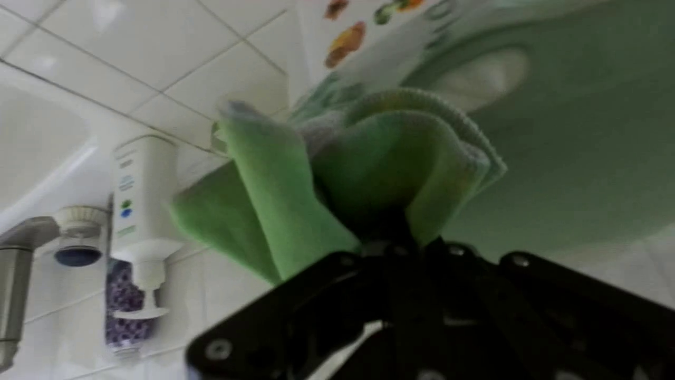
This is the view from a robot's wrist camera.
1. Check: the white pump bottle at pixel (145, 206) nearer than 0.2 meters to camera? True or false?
false
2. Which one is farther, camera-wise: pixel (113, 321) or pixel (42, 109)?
I'd go with pixel (113, 321).
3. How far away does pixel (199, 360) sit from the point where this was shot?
Its depth is about 0.080 meters.
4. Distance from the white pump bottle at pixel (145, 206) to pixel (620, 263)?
roughly 0.442 meters
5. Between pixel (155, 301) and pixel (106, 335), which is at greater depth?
The farther one is pixel (106, 335).
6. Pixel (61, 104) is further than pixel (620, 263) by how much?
It's 0.090 meters farther away.
